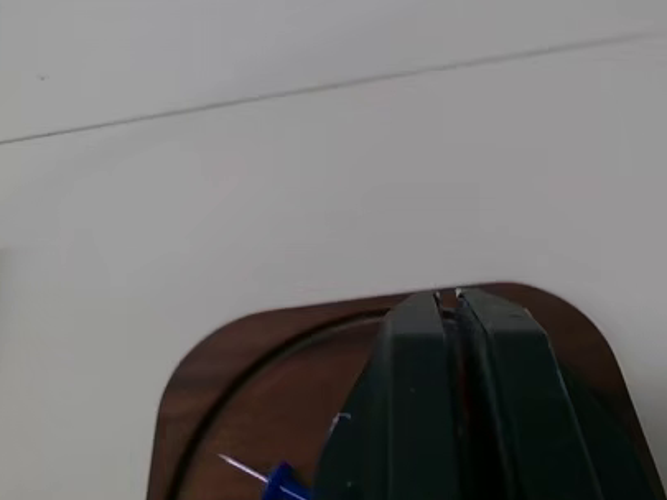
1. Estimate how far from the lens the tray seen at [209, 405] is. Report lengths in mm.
144 mm
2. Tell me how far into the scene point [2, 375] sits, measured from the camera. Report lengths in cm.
16.3 cm
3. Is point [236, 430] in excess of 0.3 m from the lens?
No
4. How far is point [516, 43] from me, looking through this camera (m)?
0.223 m
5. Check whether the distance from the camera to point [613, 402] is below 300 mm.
Yes
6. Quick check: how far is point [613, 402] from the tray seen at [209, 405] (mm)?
85 mm
